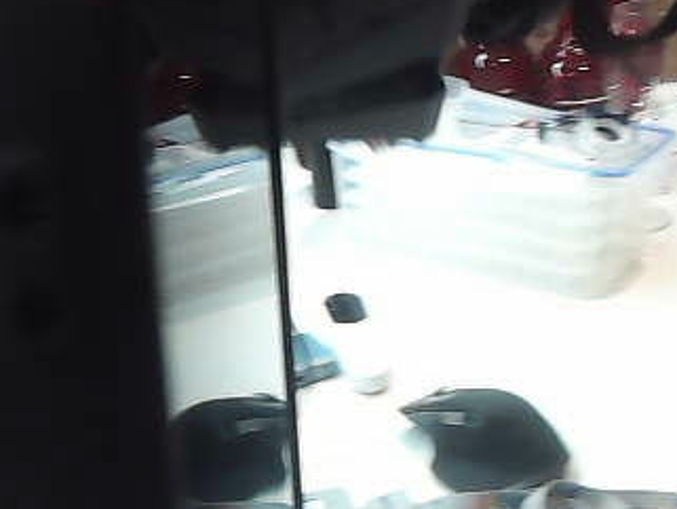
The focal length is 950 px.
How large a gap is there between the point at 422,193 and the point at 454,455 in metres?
0.318

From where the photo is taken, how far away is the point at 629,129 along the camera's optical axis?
79.6cm

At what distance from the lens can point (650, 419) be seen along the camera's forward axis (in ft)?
2.114

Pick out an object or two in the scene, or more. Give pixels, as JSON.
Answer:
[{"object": "black phone", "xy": [98, 349]}]

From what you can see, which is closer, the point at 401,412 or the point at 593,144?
the point at 401,412

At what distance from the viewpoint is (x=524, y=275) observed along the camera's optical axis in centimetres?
83.3

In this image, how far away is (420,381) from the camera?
0.709 meters

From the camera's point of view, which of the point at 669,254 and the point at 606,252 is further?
the point at 669,254

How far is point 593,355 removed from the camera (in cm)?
72.4

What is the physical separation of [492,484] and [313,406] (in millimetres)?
160

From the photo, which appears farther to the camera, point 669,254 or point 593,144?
point 669,254

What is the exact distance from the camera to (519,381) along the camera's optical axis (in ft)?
2.295

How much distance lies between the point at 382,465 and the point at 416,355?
0.462 feet

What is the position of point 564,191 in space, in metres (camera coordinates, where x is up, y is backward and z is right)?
(0.050, -0.774, 0.181)

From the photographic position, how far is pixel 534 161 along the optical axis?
30.95 inches

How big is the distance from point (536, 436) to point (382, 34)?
1.349 feet

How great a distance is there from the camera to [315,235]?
0.967m

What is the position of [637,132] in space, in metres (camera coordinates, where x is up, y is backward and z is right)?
(0.100, -0.801, 0.247)
